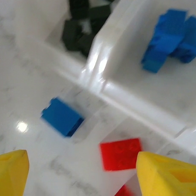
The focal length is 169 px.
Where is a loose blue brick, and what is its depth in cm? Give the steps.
Location: (61, 116)
Opposite edges: (53, 127), (69, 107)
Size in the image = √((69 − 53)² + (127 − 107)²) = 26 px
Physical size ≈ 3.0 cm
Depth = focal length × physical size ÷ size in the image = 169 × 3.0 ÷ 26 = 19.5 cm
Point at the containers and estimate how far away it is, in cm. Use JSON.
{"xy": [99, 63], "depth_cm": 17.2}
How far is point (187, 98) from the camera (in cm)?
20.7
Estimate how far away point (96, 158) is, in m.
0.208
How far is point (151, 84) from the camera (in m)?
0.218
